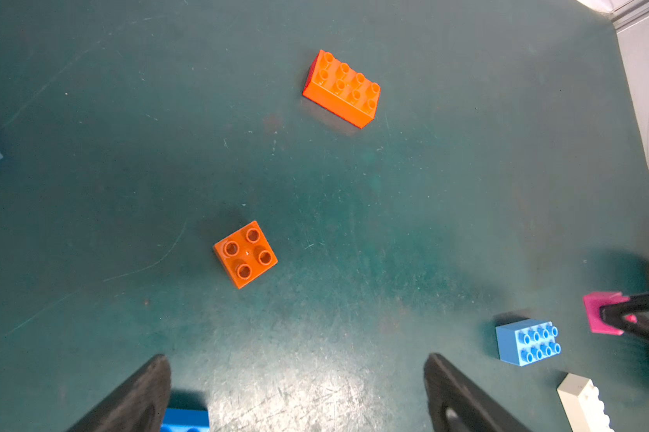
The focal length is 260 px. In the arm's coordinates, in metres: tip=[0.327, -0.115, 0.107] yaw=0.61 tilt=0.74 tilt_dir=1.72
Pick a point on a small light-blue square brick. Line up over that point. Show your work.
Small light-blue square brick: at (185, 429)
Going straight down, the gripper lands at: (247, 330)
Error right in the picture ≈ -0.036 m
Error up in the picture ≈ -0.047 m
Picture right, in the arm's axes = (cos(yaw), sin(yaw)) = (cos(0.61), sin(0.61)) = (0.820, 0.573)
Picture up, in the arm's axes = (-sin(yaw), cos(yaw)) = (-0.573, 0.820)
Move = error right * picture right + error up * picture up = -0.036 * (0.820, 0.573) + (-0.047) * (-0.573, 0.820) = (-0.003, -0.059) m
New position = tip + move = (0.327, -0.115) + (-0.003, -0.059) = (0.324, -0.174) m
Length of the move = sqrt((-0.003)^2 + (-0.059)^2) = 0.059 m
Lined up before the move (within 0.02 m)? 0.059 >= 0.02, so no
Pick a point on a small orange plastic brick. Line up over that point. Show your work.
Small orange plastic brick: at (337, 88)
Going straight down, the gripper lands at: (247, 330)
Error right in the picture ≈ 0.064 m
Error up in the picture ≈ 0.175 m
Picture right, in the arm's axes = (cos(yaw), sin(yaw)) = (cos(0.61), sin(0.61)) = (0.820, 0.573)
Picture up, in the arm's axes = (-sin(yaw), cos(yaw)) = (-0.573, 0.820)
Move = error right * picture right + error up * picture up = 0.064 * (0.820, 0.573) + 0.175 * (-0.573, 0.820) = (-0.048, 0.180) m
New position = tip + move = (0.327, -0.115) + (-0.048, 0.180) = (0.279, 0.065) m
Length of the move = sqrt((-0.048)^2 + 0.180^2) = 0.186 m
Lined up before the move (within 0.02 m)? 0.186 >= 0.02, so no
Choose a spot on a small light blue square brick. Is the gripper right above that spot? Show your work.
Small light blue square brick: at (527, 344)
Going straight down, the gripper lands at: (247, 330)
Error right in the picture ≈ 0.267 m
Error up in the picture ≈ -0.027 m
Picture right, in the arm's axes = (cos(yaw), sin(yaw)) = (cos(0.61), sin(0.61)) = (0.820, 0.573)
Picture up, in the arm's axes = (-sin(yaw), cos(yaw)) = (-0.573, 0.820)
Move = error right * picture right + error up * picture up = 0.267 * (0.820, 0.573) + (-0.027) * (-0.573, 0.820) = (0.234, 0.131) m
New position = tip + move = (0.327, -0.115) + (0.234, 0.131) = (0.561, 0.016) m
Length of the move = sqrt(0.234^2 + 0.131^2) = 0.268 m
Lined up (within 0.02 m)? 0.268 >= 0.02, so no
